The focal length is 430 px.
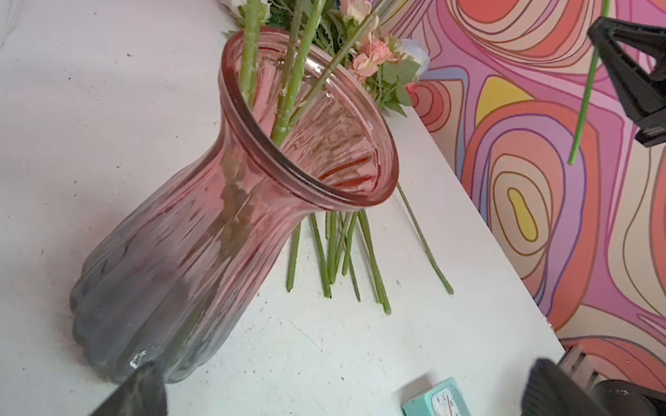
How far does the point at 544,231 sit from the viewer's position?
762mm

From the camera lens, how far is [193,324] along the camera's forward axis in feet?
0.82

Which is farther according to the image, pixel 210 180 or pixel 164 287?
pixel 164 287

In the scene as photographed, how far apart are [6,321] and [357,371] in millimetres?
275

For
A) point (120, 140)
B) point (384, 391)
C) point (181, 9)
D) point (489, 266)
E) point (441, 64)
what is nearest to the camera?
point (120, 140)

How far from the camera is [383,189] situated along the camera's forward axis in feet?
0.65

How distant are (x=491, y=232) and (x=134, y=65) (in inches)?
23.79

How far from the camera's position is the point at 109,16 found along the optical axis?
446mm

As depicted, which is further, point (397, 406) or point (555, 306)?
point (555, 306)

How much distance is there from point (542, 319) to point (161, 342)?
63.4 cm

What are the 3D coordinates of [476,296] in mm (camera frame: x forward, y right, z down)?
(623, 202, 112)

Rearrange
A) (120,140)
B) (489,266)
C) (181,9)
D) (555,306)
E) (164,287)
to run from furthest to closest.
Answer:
1. (555,306)
2. (489,266)
3. (181,9)
4. (120,140)
5. (164,287)

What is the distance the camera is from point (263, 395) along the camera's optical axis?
0.36 meters

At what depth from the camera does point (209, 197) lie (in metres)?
0.21

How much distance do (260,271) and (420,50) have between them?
2.083 ft

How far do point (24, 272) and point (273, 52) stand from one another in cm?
21.7

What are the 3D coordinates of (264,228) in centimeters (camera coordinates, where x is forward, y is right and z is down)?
(21.2, -3.2, 0.8)

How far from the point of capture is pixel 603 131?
2.232ft

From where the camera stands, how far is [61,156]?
1.123 feet

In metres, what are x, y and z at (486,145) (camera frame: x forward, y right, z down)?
(0.813, 0.295, -0.115)

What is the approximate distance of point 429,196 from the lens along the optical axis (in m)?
0.69

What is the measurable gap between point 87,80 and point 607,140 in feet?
2.39

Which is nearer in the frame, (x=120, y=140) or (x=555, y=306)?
(x=120, y=140)
